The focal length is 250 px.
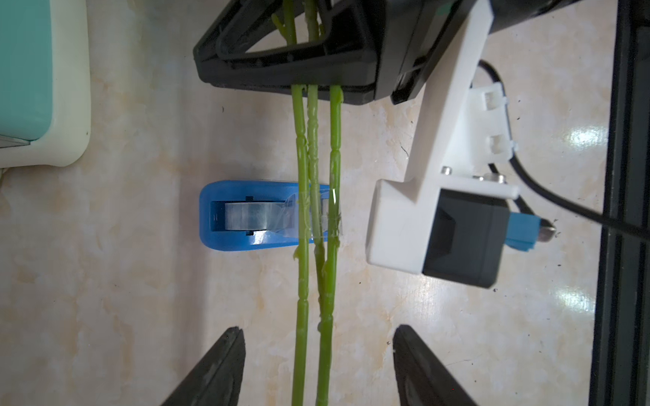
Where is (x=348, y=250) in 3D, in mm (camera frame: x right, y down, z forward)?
(23, 45, 259)

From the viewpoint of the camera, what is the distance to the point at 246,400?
0.249 m

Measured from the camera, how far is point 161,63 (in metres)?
0.237

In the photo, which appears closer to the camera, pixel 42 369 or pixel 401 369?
pixel 401 369

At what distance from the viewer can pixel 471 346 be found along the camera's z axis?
10.78 inches

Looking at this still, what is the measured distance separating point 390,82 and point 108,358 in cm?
32.6

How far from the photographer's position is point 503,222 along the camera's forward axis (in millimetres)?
86

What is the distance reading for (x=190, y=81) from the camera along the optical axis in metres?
0.240

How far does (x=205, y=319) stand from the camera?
244 mm

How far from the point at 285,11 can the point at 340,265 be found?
0.205 meters

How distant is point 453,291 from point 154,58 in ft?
1.217

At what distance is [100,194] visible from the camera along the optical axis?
0.233 metres

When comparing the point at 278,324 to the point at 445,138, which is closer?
the point at 445,138

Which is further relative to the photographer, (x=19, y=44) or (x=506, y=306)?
(x=506, y=306)

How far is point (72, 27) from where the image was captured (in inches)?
8.01

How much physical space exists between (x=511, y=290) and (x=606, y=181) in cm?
15.8

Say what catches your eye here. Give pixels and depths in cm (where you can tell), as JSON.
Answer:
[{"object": "blue dispenser", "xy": [225, 217], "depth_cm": 19.8}, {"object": "clear strip", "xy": [318, 217]}, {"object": "mint toaster", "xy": [2, 60]}, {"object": "black frame rail", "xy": [636, 217]}]

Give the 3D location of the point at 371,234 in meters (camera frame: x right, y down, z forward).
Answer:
(0.017, 0.011, 0.095)
